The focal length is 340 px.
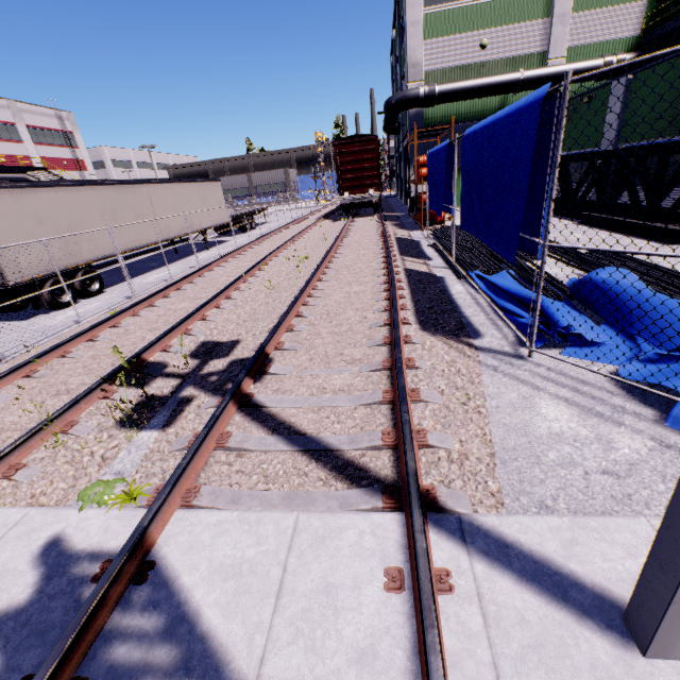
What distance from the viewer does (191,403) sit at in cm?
461

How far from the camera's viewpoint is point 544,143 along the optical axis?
414 cm

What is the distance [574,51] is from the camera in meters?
19.6

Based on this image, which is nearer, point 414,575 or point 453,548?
point 414,575

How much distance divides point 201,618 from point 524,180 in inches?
207

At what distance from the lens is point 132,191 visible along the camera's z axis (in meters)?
14.9

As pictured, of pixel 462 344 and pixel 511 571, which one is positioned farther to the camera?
pixel 462 344

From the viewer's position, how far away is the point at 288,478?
3203mm

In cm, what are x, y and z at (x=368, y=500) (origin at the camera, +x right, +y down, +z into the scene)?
(23, 133, 280)

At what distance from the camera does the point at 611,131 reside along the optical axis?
14.7m

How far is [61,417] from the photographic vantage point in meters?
4.24

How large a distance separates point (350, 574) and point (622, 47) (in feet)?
97.2

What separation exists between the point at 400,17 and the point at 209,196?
67.1 ft

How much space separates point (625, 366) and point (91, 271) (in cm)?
1568

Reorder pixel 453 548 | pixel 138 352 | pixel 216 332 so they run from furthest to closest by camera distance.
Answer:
1. pixel 216 332
2. pixel 138 352
3. pixel 453 548

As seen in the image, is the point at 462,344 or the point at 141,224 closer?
the point at 462,344

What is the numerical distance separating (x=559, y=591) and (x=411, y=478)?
42.4 inches

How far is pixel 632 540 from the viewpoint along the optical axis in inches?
88.7

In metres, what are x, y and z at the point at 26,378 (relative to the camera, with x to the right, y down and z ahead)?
(-5.27, 0.65, 5.70)

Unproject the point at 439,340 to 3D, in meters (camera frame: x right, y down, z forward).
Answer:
(1.56, 0.01, 5.36)

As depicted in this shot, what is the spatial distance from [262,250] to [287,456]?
532 inches

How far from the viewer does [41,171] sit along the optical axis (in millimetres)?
40719

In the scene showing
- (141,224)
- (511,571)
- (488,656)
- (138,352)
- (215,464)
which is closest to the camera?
(488,656)
